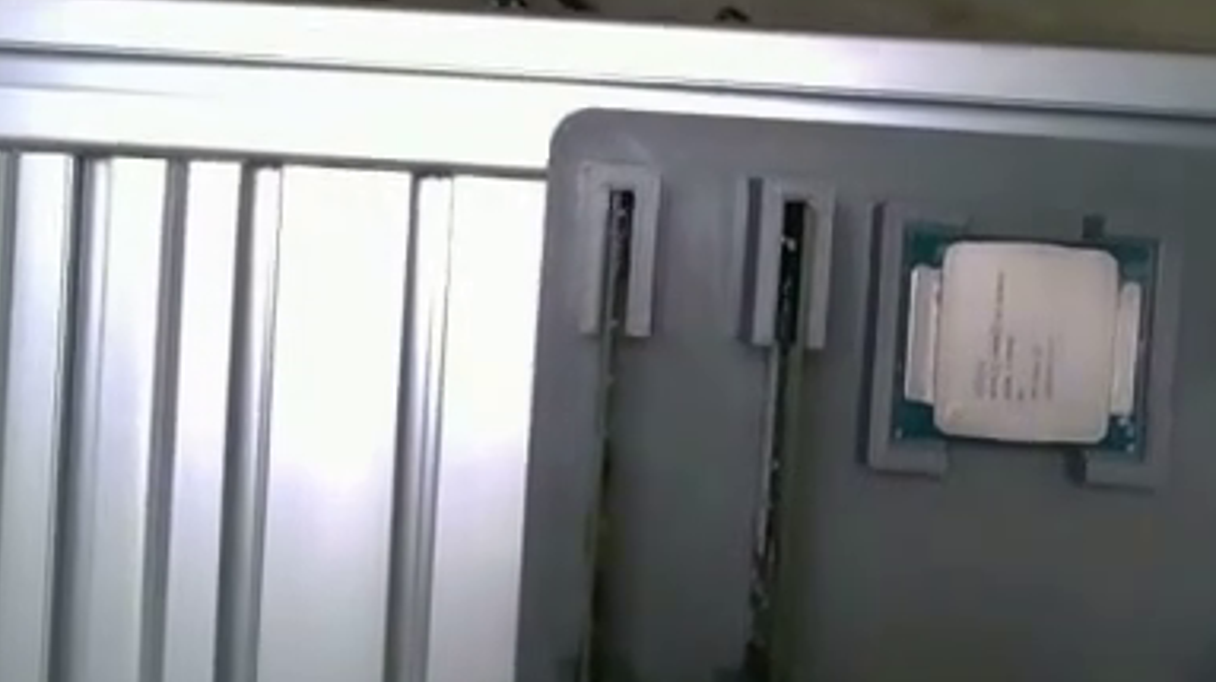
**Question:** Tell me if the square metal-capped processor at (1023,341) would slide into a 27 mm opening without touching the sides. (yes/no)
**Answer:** no

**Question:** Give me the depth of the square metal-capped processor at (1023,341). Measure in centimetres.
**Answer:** 26.5 cm

